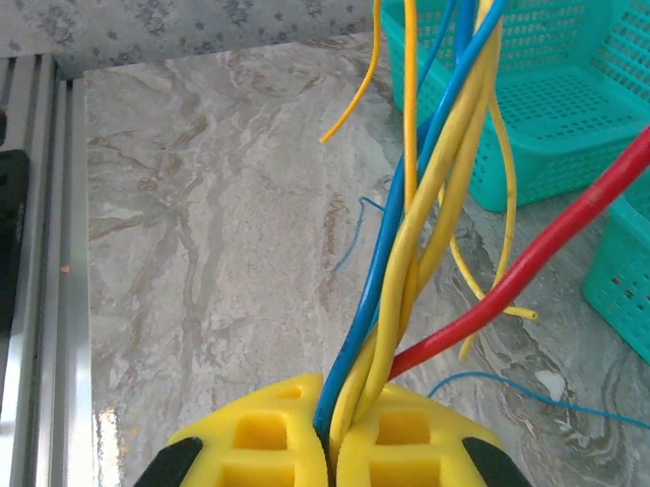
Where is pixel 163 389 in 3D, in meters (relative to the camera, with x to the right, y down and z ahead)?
(-0.107, 0.095, 0.258)

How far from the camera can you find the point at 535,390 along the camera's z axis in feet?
0.874

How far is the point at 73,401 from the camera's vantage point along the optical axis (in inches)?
9.80

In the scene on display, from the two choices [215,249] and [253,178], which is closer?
[215,249]

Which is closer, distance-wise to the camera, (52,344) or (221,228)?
(52,344)

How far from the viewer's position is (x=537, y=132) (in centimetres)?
44.3

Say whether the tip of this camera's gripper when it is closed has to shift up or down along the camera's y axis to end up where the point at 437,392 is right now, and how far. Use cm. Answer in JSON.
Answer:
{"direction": "down", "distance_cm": 6.4}

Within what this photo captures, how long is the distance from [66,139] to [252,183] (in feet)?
0.714

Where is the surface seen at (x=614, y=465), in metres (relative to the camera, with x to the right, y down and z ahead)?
(0.176, 0.135, 0.240)

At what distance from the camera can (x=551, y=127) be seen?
451 millimetres

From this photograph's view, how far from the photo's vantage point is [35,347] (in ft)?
0.905

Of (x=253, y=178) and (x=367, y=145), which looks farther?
(x=367, y=145)

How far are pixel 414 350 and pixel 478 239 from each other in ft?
0.988

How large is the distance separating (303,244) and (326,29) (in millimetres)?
450

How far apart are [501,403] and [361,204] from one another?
197mm

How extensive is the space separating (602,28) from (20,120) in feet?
2.297

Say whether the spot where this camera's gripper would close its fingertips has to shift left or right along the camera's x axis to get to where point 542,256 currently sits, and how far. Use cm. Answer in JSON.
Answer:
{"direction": "right", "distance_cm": 3.2}

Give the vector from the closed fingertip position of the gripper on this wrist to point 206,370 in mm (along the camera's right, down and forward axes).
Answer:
(-82, 50, 173)

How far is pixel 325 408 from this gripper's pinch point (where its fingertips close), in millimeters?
24

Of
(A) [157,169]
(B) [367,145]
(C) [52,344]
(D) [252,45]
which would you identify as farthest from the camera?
(D) [252,45]

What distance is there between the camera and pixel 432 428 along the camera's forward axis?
0.066 m

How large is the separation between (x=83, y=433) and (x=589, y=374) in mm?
334

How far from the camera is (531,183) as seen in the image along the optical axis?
321 mm

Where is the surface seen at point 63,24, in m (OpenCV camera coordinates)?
(-0.335, -0.280, 0.501)

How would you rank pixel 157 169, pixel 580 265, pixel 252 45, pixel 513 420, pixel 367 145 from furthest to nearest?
pixel 252 45
pixel 367 145
pixel 157 169
pixel 580 265
pixel 513 420

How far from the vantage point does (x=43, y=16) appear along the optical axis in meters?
0.487

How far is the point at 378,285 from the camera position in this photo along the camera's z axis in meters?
0.067
